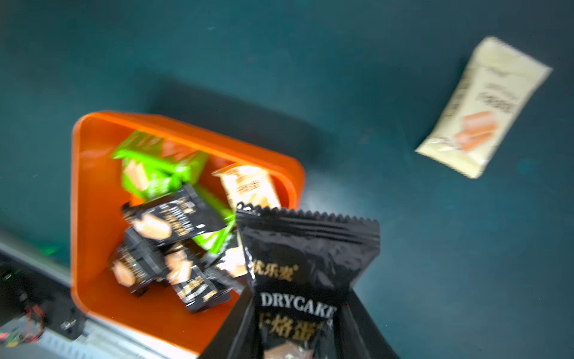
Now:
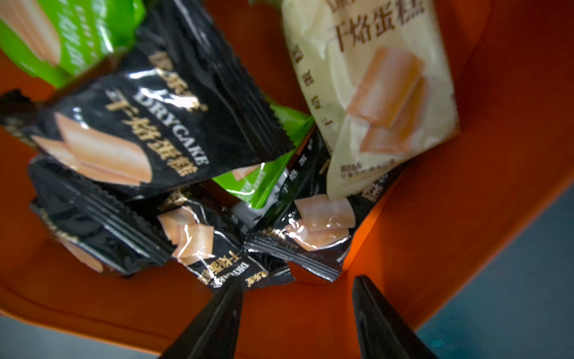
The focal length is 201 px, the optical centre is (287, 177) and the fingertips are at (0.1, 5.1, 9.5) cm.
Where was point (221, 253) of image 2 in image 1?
[193, 278]
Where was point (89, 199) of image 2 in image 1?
[142, 244]
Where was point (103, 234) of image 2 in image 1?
[142, 261]
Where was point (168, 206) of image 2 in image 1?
[172, 250]
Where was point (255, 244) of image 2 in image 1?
[211, 274]
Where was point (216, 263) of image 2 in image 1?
[190, 284]
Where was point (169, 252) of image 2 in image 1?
[166, 274]
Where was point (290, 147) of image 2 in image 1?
[226, 224]
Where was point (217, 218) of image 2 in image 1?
[194, 258]
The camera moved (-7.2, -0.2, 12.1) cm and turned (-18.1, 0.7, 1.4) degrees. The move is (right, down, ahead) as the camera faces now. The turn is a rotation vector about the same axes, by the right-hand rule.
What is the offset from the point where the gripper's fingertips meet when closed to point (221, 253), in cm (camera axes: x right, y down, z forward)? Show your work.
Same point in image 1: (193, 278)
Lens distortion: small, but non-square pixels can throw off triangulation
Depth by eye: about 10.8 cm
Right of the camera: about -3.5 cm
Down from the camera: about 3.8 cm
From the fingertips = (right, down, depth) - fingertips = (-3.5, 3.8, 10.8) - (0.1, 5.1, 9.5) = (-3.6, -1.3, 1.3) cm
If I closed now, would that point be between the fingertips? no
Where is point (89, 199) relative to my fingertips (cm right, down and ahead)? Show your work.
Same point in image 1: (142, 244)
Lens distortion: small, but non-square pixels can throw off triangulation
Depth by eye: about 7.8 cm
Right of the camera = (x - centre x) * depth / focal length = (89 - 287) * 7.8 / 201 = -7.7 cm
Down from the camera = (y - centre y) * depth / focal length = (199 - 177) * 7.8 / 201 = 0.9 cm
From the fingertips = (right, down, depth) - fingertips = (-7.7, 0.9, 7.8) - (0.1, 5.1, 9.5) = (-7.8, -4.2, -1.7) cm
If I closed now, would that point be between the fingertips? no
